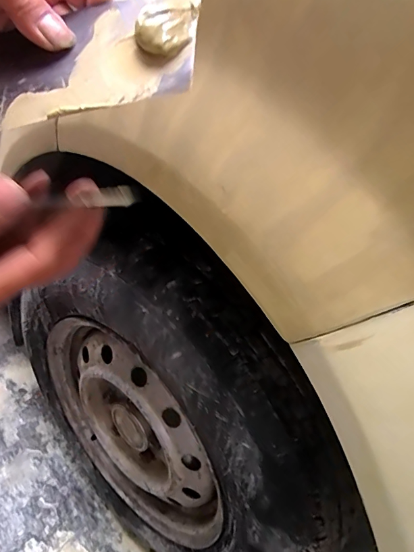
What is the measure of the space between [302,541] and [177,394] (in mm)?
194

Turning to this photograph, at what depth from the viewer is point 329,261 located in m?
0.26

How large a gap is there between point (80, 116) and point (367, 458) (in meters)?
0.36

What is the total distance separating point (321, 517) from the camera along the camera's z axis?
1.315 ft

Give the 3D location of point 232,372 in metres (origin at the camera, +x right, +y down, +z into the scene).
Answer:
(0.025, 0.093, 0.382)

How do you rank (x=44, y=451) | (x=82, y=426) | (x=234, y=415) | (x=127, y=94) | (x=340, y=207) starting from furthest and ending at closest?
(x=44, y=451) → (x=82, y=426) → (x=234, y=415) → (x=340, y=207) → (x=127, y=94)

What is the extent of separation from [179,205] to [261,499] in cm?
30.6

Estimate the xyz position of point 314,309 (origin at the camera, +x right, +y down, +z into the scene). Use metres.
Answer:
(0.071, 0.022, 0.266)

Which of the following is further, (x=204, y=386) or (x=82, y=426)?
(x=82, y=426)

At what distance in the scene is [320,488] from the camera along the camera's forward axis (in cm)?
39.8

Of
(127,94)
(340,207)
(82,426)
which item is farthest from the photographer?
(82,426)

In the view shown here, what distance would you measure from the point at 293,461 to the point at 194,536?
293mm

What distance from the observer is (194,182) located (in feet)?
0.95

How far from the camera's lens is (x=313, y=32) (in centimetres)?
23.3

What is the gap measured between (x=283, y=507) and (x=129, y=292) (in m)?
0.27

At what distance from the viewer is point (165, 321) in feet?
1.33

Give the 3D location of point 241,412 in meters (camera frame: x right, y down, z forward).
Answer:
(0.033, 0.132, 0.383)

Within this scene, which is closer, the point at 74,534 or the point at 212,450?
the point at 212,450

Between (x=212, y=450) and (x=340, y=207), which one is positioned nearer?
(x=340, y=207)

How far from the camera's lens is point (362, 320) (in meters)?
0.26

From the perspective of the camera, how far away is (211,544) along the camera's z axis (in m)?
0.54

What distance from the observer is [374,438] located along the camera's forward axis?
0.27m

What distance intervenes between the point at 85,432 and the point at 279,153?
653 mm
